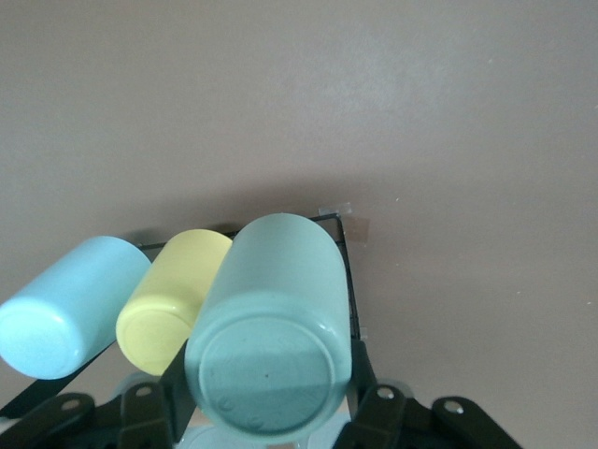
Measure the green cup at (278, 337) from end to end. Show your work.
Physical span ~ 8.9 cm
Edges: (240, 431), (323, 229)
Span in pixels = sqrt((323 - 240)**2 + (431 - 229)**2) = 218 px
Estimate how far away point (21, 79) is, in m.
0.328
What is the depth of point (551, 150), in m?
0.311
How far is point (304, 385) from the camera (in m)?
0.113
